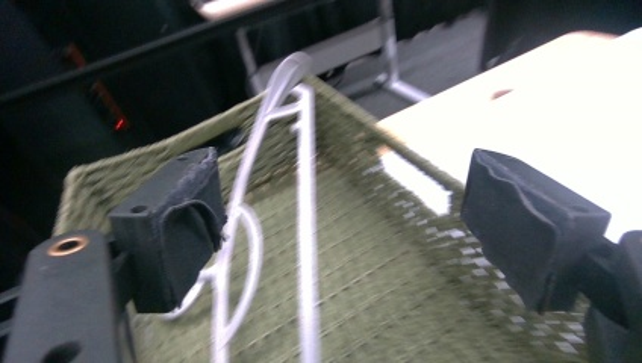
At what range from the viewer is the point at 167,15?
4.088 feet

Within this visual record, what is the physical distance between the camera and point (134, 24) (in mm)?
1302

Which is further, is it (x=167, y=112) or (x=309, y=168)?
(x=167, y=112)

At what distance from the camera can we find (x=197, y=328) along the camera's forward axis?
0.931 feet

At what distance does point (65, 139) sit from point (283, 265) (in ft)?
3.719

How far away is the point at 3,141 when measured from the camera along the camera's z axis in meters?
0.944

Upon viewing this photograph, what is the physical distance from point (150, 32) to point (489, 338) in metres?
1.515

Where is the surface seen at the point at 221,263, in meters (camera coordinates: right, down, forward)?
(-0.100, 0.083, 0.331)

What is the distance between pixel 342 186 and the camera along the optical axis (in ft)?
1.253

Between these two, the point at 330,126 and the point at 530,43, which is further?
the point at 530,43

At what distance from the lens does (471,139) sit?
40.8 centimetres

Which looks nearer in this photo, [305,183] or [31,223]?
[305,183]

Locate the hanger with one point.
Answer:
(305, 188)

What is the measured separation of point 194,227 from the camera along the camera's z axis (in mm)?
82

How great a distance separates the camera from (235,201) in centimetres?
36.5

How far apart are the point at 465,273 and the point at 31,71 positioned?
1331mm

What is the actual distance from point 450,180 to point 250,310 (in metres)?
0.200

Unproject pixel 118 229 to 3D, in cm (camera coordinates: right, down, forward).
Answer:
(-4.3, 1.0, 6.9)
